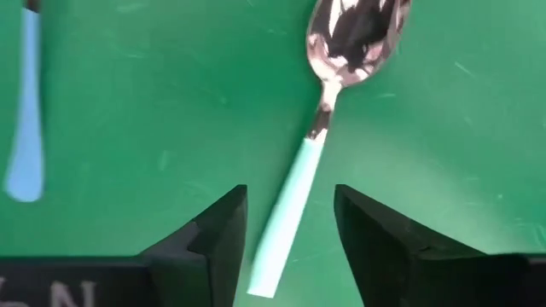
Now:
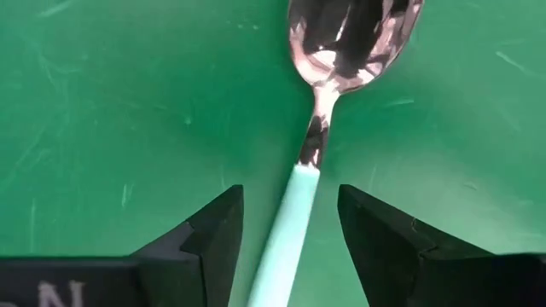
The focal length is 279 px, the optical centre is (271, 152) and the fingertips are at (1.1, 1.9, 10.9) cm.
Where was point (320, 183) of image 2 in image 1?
[322, 155]
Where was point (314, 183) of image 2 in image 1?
[318, 154]
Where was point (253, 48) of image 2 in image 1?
[280, 48]
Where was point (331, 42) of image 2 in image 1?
[338, 47]
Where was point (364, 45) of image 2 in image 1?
[362, 50]
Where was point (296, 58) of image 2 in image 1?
[311, 57]
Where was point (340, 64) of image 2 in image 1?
[344, 63]
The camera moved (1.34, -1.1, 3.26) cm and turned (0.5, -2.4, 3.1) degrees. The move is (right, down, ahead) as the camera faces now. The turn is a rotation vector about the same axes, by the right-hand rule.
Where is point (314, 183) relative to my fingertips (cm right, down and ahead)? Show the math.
Match in image 1: (318, 154)
Lens distortion: small
Corrected for the turn = (318, 154) rotated by (-0.5, 2.4, -3.1) degrees = (330, 154)
Parallax in y = 154 - 183 = -29 px
Pixels from centre = 154 - 152 = 2 px
Depth = (focal length × move down - pixels from centre × move ahead) / parallax = (279 × (-1.1) - 2 × 3.26) / (-29) = (-306.9 - 6.52) / (-29) = -313.42 / (-29) = 10.8 cm
Right of the camera = (x - centre x) × depth / focal length = (314 - 271) × 10.8 / 279 = 1.7 cm
Down from the camera = (y - centre y) × depth / focal length = (183 - 152) × 10.8 / 279 = 1.2 cm
Offset = (right, down, depth) - fingertips = (1.7, 1.2, 10.8) - (1.1, 1.9, 10.9) = (0.6, -0.7, -0.1) cm
Is that point where the fingertips would close? yes
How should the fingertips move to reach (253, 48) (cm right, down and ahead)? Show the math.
Match in image 1: (280, 48)
Lens distortion: small
Corrected for the turn = (280, 48) rotated by (-0.5, 2.4, -3.1) degrees = (286, 50)
Parallax in x = 286 - 253 = 33 px
Pixels from centre = 286 - 271 = 15 px
Depth = (focal length × move right - pixels from centre × move ahead) / parallax = (279 × 1.34 - 15 × 3.26) / 33 = (373.86 - 48.9) / 33 = 324.96 / 33 = 9.8 cm
Right of the camera = (x - centre x) × depth / focal length = (253 - 271) × 9.8 / 279 = -0.6 cm
Down from the camera = (y - centre y) × depth / focal length = (48 - 152) × 9.8 / 279 = -3.7 cm
Offset = (right, down, depth) - fingertips = (-0.6, -3.7, 9.8) - (1.1, 1.9, 10.9) = (-1.7, -5.6, -1.1) cm
Is that point where the fingertips would close? no
